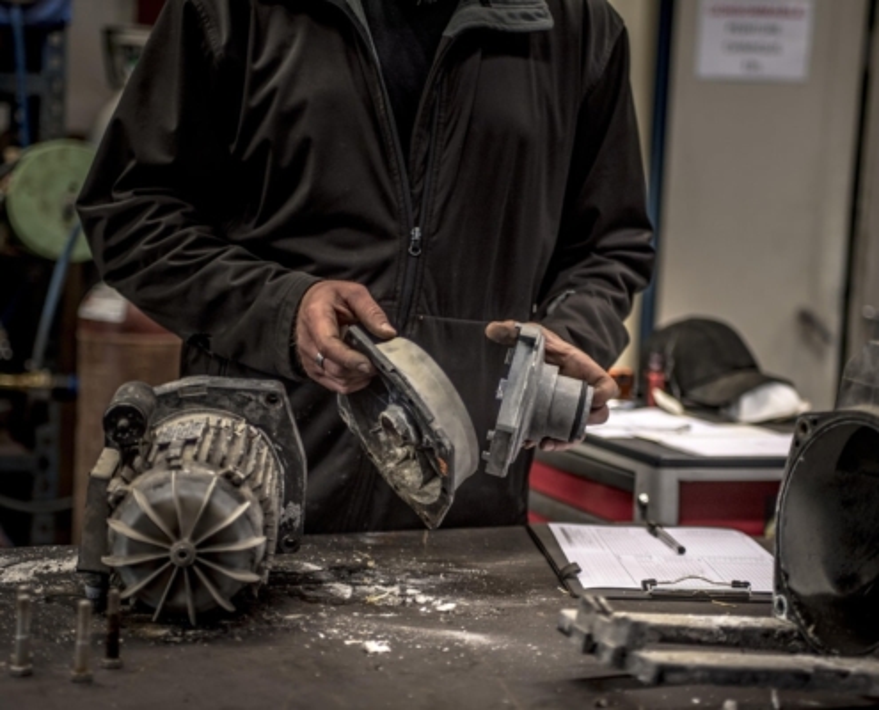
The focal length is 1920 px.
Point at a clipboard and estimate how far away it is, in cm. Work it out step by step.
Location: (647, 584)
Opposite edges: (531, 538), (769, 602)
Span in the image = sqrt((769 - 531)^2 + (602 - 538)^2) = 246 px
Actual span ≈ 28.9 cm
Distance from the camera = focal length * actual span / span in the image = 1920 * 28.9 / 246 = 225.6 cm
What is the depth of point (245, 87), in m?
2.426
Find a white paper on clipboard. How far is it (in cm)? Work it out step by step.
Location: (663, 561)
Opposite edges: (562, 551), (771, 565)
Span in the image = sqrt((771 - 562)^2 + (565 - 551)^2) = 209 px
Actual span ≈ 25.8 cm
Distance from the camera = focal length * actual span / span in the image = 1920 * 25.8 / 209 = 237.0 cm
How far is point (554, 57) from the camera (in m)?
2.556
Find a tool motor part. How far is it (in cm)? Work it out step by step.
Location: (194, 492)
Opposite edges: (130, 597), (258, 380)
Span in the image = sqrt((258 - 130)^2 + (597 - 380)^2) = 252 px
Actual span ≈ 26.9 cm
Distance from the camera = focal length * actual span / span in the image = 1920 * 26.9 / 252 = 205.0 cm
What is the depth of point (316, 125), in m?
2.417
